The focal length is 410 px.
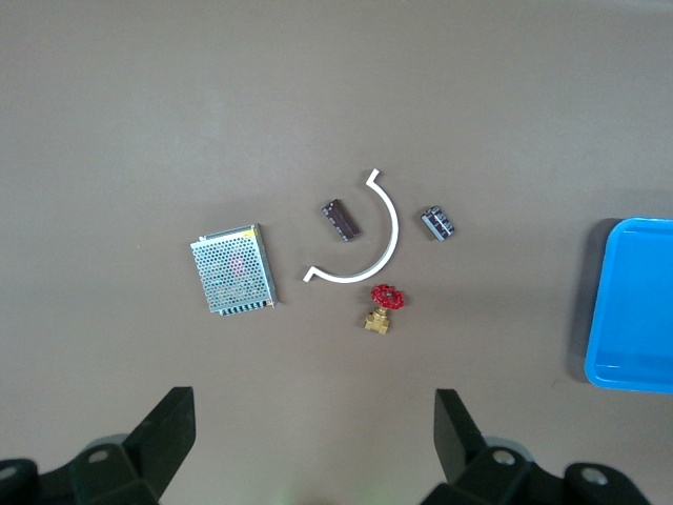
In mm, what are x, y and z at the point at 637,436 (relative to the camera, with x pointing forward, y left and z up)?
(664, -489, -294)

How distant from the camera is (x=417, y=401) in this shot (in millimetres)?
670

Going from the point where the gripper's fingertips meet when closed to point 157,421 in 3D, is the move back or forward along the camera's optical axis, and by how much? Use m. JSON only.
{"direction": "back", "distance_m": 0.041}

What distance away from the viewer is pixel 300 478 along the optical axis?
70.4 centimetres

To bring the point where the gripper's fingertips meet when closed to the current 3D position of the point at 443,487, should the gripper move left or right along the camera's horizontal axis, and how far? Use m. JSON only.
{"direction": "right", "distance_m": 0.033}

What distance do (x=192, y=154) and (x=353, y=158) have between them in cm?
24.5

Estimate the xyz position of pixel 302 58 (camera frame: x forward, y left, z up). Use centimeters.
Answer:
(58.9, 5.4, 28.8)

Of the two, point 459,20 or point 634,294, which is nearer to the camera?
point 459,20

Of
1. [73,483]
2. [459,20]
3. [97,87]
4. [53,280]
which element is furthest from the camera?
[53,280]

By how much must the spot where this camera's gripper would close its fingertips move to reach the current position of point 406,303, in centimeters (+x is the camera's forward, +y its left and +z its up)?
(47.9, -11.5, -1.1)

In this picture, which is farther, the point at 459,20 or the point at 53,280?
the point at 53,280

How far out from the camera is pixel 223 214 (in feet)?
2.074

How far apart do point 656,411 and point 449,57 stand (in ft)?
2.127

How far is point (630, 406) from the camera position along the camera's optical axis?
655 mm

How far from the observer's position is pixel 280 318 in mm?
657

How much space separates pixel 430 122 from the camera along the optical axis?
1.957 ft

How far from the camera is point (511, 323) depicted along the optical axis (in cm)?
64.1

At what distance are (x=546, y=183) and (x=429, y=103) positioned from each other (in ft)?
0.691

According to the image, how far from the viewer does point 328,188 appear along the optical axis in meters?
0.619

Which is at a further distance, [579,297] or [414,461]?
[414,461]

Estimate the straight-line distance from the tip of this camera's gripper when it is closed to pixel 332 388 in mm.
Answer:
531

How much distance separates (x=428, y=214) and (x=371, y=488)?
1.578 ft

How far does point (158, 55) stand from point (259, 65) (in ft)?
0.496

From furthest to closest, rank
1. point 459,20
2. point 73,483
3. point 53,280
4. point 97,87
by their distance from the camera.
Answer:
point 53,280
point 97,87
point 459,20
point 73,483

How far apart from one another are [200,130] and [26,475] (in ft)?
1.920

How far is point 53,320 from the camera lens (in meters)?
0.673

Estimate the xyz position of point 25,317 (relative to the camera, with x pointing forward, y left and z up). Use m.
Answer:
(0.673, 0.524, -0.100)
